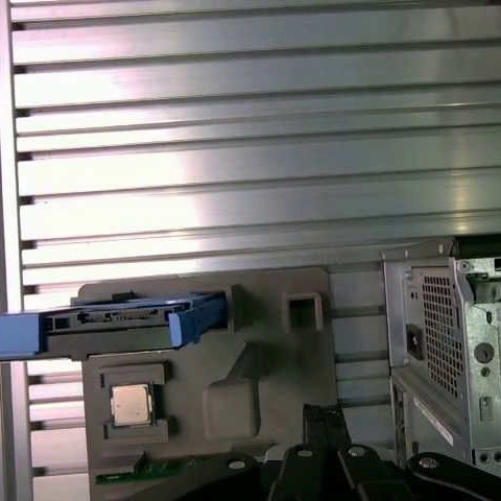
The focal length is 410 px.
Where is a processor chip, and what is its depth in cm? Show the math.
Position in the image: (132, 399)
Edge pixels: (111, 405), (151, 405)
Apparent size = 151 - 111 = 40 px
Real size ≈ 3.4 cm
Depth = focal length * real size / apparent size = 410 * 3.4 / 40 = 34.9 cm
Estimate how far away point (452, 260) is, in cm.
20.5
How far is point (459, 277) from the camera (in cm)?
20.2
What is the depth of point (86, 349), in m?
0.209
